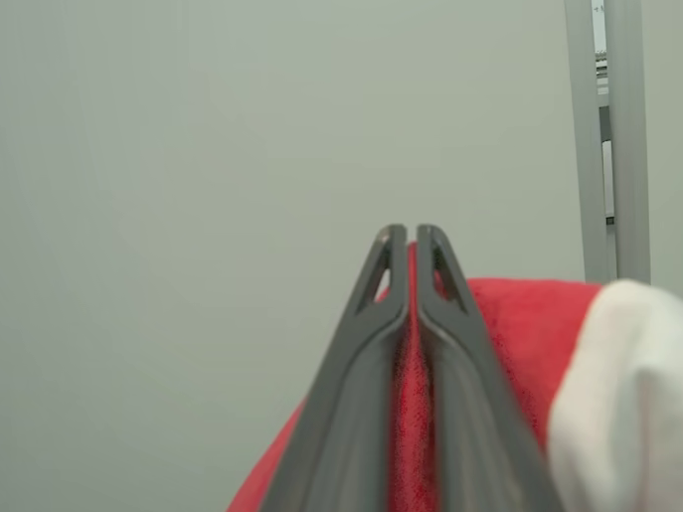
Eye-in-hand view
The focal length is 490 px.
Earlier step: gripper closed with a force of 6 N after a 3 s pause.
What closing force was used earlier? 6 N
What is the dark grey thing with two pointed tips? A gripper
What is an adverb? An adverb is a word that modifies a verb, an adjective or another adverb.
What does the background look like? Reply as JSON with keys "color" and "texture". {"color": "pale grey-green", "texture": "smooth"}
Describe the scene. A dark grey two-fingered gripper points up from the bottom of the view, with red and white fabric around and behind it. Behind that is a plain, pale surface. Vertical grey metal strips with a narrow gap between them stand on the right.
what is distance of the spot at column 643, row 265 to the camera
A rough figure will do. about 542 millimeters
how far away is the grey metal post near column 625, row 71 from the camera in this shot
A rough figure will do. about 497 millimeters
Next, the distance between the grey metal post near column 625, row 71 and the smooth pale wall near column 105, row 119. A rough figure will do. about 600 millimeters
